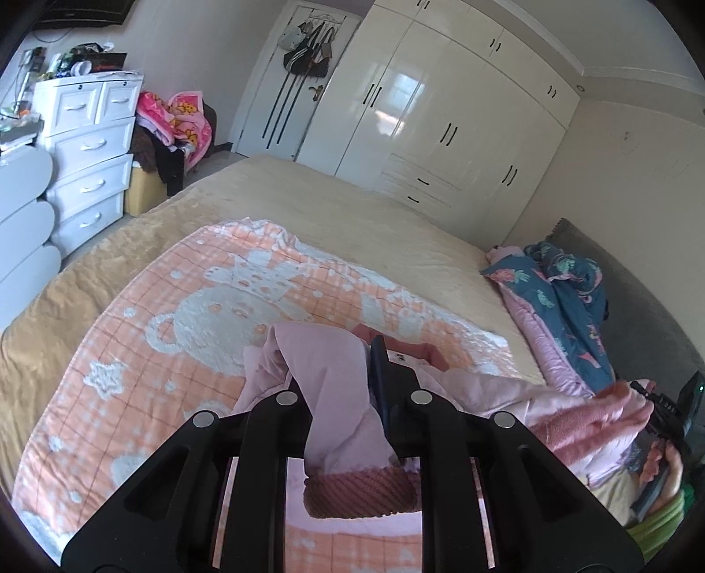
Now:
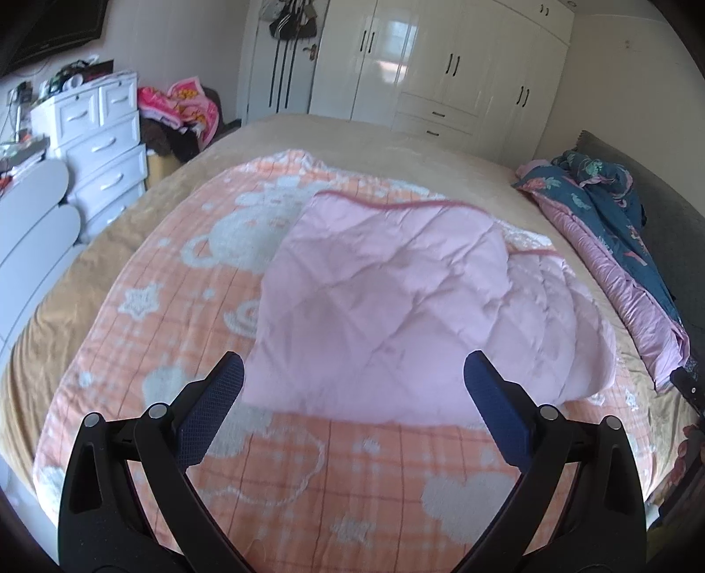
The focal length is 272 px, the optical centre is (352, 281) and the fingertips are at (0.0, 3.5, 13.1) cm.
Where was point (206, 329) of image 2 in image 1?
[168, 424]
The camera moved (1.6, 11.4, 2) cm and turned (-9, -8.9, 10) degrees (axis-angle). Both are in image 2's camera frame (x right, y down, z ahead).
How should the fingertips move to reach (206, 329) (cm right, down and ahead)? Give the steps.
In image 1: (168, 424)
Lens distortion: too large to triangulate
Estimated depth ≈ 28.6 cm
Right of the camera ≈ -17.3 cm
Down from the camera ≈ 5.7 cm
Offset = (right, down, depth) - fingertips = (-17.3, 5.7, 28.6) - (0.0, 3.5, 13.1) = (-17.3, 2.2, 15.5) cm
Between the fingers? no
